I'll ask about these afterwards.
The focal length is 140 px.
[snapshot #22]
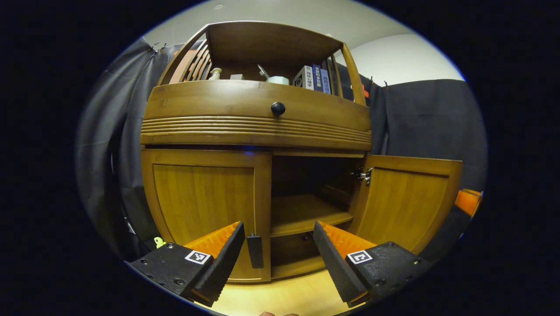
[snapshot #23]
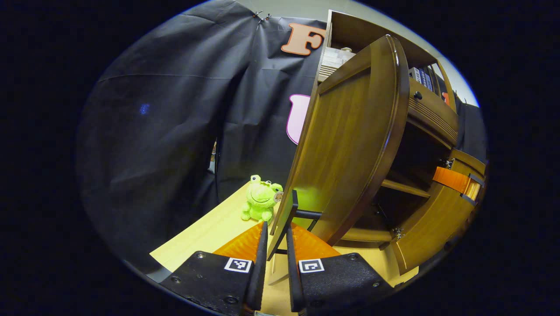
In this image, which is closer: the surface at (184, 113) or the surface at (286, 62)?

the surface at (184, 113)

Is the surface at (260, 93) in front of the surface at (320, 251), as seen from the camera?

no

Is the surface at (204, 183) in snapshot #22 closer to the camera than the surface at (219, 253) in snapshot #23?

no

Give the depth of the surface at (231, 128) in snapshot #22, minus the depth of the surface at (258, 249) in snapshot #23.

14 centimetres

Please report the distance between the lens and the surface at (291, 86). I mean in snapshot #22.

25 centimetres

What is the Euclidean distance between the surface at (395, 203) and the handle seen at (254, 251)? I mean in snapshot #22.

33 centimetres

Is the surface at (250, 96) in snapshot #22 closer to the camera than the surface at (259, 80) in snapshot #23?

yes

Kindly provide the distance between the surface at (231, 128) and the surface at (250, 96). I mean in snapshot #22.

8 centimetres

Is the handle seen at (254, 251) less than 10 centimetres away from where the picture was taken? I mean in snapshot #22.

no

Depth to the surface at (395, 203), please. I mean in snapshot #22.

21 centimetres

